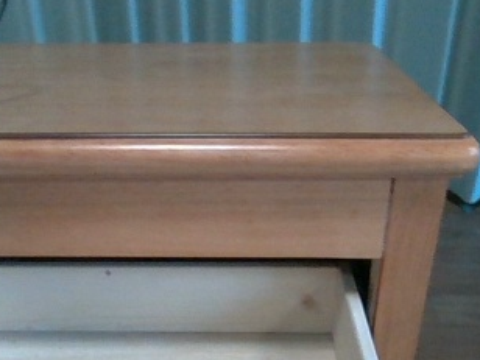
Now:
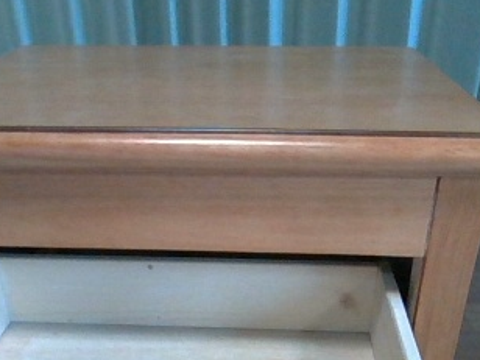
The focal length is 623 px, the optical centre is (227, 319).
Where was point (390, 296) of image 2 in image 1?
[349, 298]
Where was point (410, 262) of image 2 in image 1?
[369, 263]
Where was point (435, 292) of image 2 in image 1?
[394, 292]
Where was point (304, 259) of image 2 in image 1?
[263, 261]
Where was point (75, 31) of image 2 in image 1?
[35, 27]
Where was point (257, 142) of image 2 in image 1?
[209, 147]
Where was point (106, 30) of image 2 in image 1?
[67, 25]
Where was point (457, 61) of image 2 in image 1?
[421, 53]
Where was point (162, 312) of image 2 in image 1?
[122, 318]
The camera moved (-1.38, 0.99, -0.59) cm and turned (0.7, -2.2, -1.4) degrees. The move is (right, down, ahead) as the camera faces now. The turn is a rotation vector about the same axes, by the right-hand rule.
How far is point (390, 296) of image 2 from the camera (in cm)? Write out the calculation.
Same point in image 1: (349, 298)
Lens distortion: small
Without the rotation = (349, 298) rotated by (-0.7, 2.2, 1.4) degrees = (374, 309)
Disparity in x = 374 - 390 = -16 px
Pixels from centre = 374 - 227 = 147 px
Depth = (focal length * move right - pixels from centre * move ahead) / disparity = (623 * (-1.38) - 147 * (-0.59)) / (-16) = (-859.74 - (-86.73)) / (-16) = -773.01 / (-16) = 48.3 cm
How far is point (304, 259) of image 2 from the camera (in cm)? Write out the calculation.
Same point in image 1: (263, 261)
Lens distortion: small
Without the rotation = (263, 261) rotated by (-0.7, 2.2, 1.4) degrees = (288, 270)
Disparity in x = 288 - 304 = -16 px
Pixels from centre = 288 - 227 = 61 px
Depth = (focal length * move right - pixels from centre * move ahead) / disparity = (623 * (-1.38) - 61 * (-0.59)) / (-16) = (-859.74 - (-35.99)) / (-16) = -823.75 / (-16) = 51.5 cm
